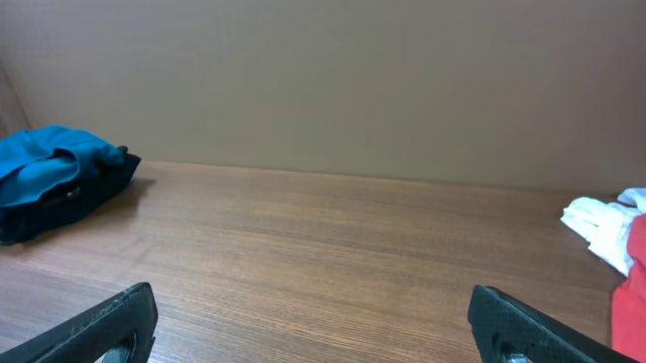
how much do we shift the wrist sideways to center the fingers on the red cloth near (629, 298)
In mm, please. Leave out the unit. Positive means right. 313
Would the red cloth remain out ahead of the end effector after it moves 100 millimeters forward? Yes
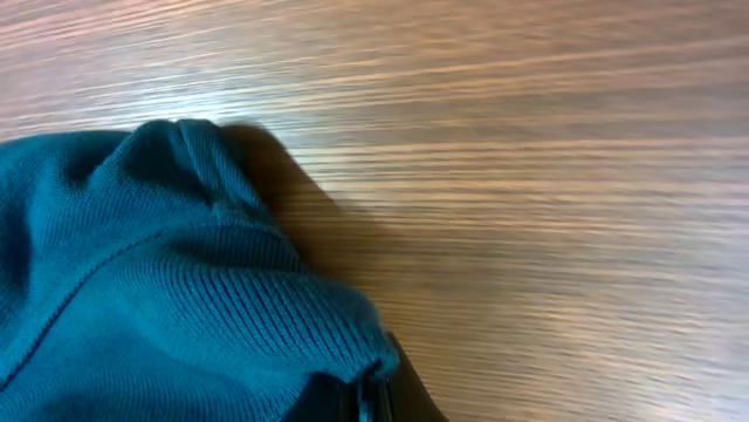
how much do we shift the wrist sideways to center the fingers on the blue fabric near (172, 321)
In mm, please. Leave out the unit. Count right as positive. -54
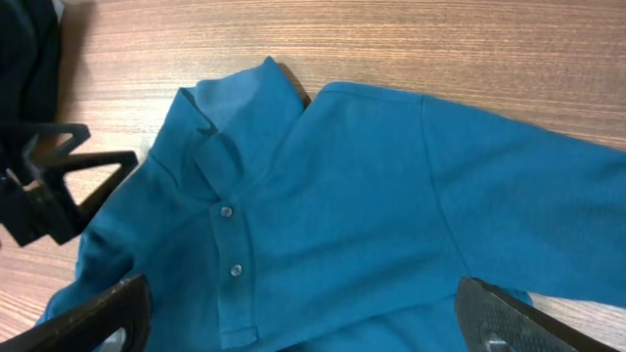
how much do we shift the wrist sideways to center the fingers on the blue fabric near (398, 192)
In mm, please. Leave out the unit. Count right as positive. 78
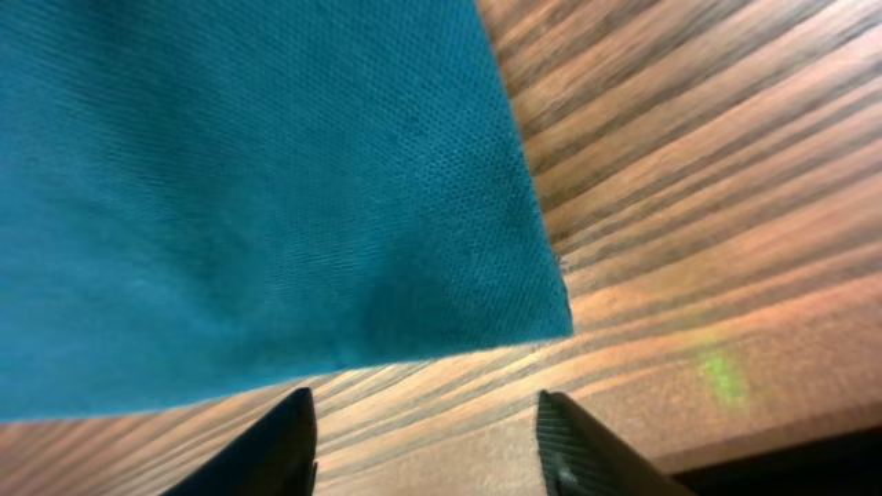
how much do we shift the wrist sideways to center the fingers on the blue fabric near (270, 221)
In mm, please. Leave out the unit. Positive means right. -36
